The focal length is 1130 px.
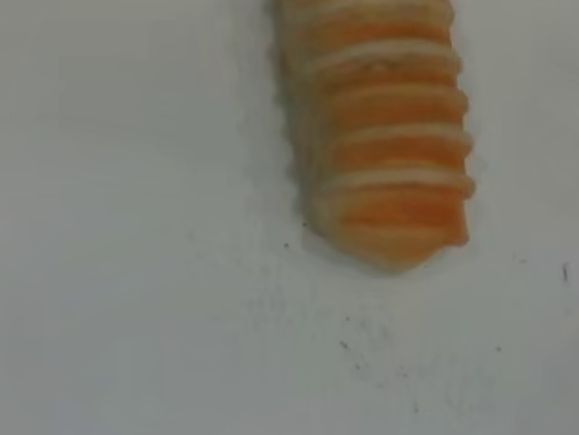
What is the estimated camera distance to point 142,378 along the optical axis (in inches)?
15.37

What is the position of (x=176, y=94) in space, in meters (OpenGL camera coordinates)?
(-0.042, 0.045, -0.425)

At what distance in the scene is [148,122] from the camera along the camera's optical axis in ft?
1.38

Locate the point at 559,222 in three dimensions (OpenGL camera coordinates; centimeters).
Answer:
(10.5, -0.2, -43.8)

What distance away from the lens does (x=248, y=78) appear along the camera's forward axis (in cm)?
43.2

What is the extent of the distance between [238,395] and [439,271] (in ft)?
0.30

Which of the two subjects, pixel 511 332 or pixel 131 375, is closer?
pixel 131 375

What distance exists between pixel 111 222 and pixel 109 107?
4.3cm

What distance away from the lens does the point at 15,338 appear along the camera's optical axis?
1.270 feet

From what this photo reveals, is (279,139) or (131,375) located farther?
(279,139)

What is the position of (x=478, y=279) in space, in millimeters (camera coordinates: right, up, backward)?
(71, -23, -425)

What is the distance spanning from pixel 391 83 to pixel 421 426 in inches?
4.83

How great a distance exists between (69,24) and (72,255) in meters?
0.09

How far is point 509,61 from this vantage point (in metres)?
0.46

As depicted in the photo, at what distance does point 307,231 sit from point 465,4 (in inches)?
4.59

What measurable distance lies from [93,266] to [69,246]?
11 millimetres

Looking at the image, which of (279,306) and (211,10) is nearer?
(279,306)

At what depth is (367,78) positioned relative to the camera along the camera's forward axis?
1.296ft

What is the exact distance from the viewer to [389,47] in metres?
0.40

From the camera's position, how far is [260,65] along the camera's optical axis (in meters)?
0.43

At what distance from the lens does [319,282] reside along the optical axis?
1.355ft
